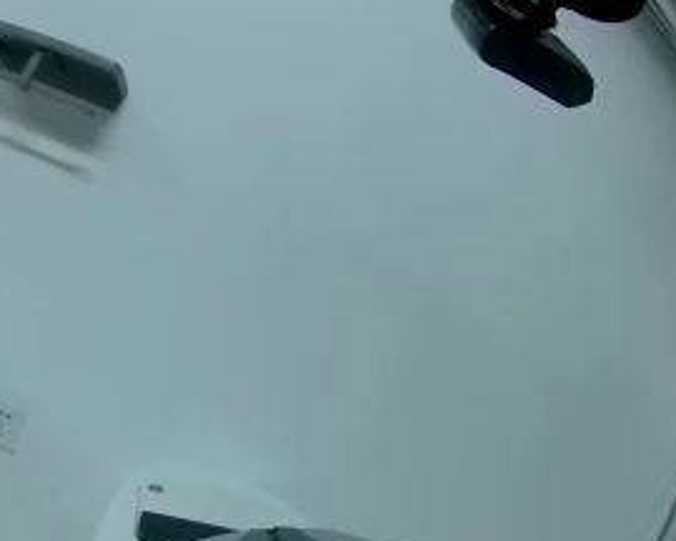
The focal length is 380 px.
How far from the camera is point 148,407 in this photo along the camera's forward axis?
56.8 cm

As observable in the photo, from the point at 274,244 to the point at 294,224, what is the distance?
53 mm

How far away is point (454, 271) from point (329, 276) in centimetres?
27.9

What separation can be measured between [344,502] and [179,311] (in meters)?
0.506

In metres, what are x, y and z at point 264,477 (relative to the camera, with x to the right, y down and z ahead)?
(-0.129, 0.387, 0.630)

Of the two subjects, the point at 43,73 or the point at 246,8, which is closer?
the point at 43,73

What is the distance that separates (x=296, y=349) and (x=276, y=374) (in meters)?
0.059

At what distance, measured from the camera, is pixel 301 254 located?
0.692 m

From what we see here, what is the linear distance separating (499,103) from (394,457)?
0.848 meters

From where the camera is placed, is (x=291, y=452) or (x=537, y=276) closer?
(x=291, y=452)

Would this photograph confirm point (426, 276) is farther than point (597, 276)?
No

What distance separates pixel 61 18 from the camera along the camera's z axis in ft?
1.859

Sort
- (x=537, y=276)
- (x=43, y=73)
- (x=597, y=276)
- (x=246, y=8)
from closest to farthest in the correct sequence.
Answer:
(x=43, y=73) < (x=246, y=8) < (x=537, y=276) < (x=597, y=276)

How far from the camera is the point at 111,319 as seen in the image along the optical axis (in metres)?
0.561

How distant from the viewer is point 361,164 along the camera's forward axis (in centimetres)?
75.2

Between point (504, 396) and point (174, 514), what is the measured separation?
2.490 ft

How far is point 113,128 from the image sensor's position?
0.593 metres

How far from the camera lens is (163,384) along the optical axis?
1.908ft

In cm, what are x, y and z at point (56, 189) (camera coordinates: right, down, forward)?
(-47.2, -16.2, 54.7)

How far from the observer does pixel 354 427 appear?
70.2cm

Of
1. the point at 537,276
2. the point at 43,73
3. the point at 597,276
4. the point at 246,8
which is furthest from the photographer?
the point at 597,276

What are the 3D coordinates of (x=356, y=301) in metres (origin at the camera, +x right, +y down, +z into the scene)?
(0.036, 0.058, 0.723)

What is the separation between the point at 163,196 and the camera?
0.614 metres
